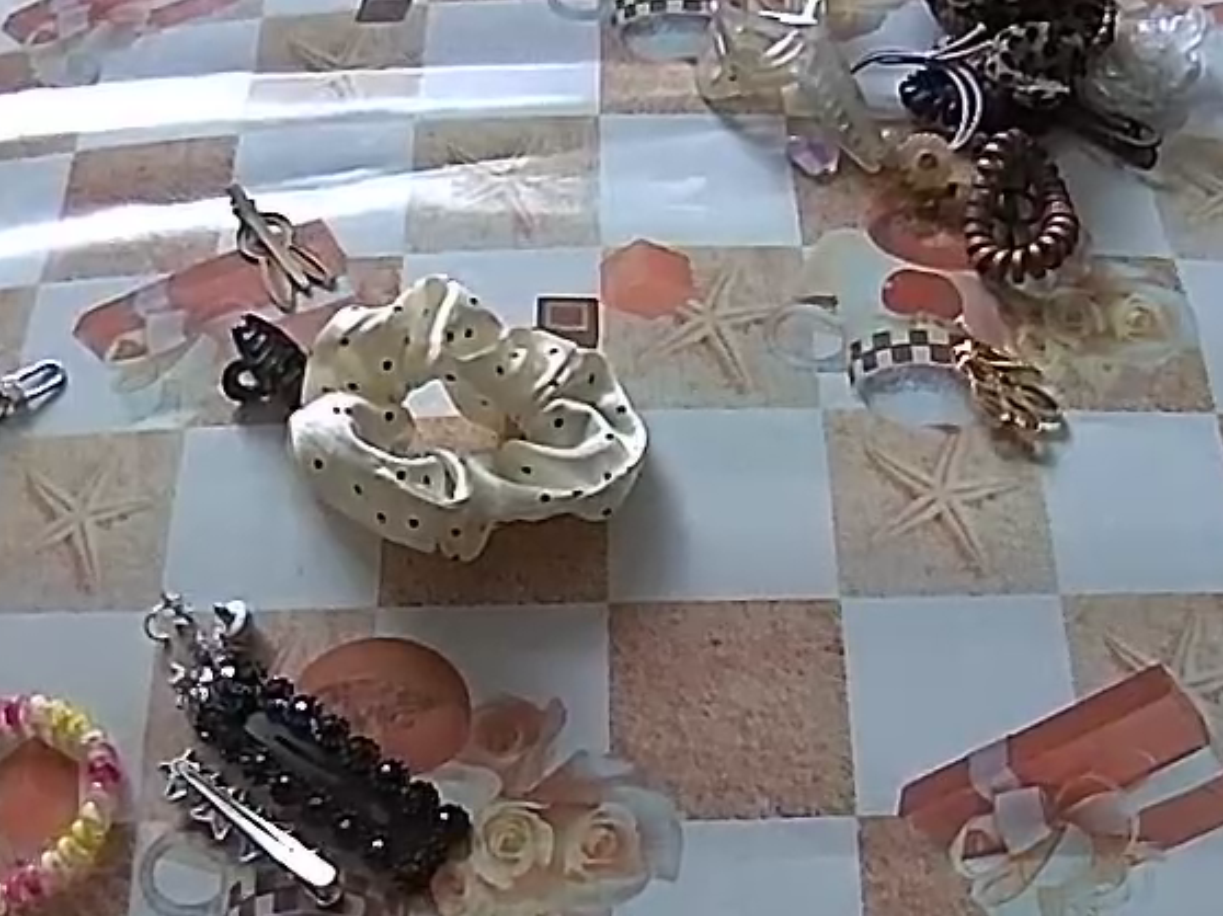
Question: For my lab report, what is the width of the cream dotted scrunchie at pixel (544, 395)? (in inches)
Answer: 3.8 inches

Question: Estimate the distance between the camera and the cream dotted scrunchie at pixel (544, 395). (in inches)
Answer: 15.1 inches

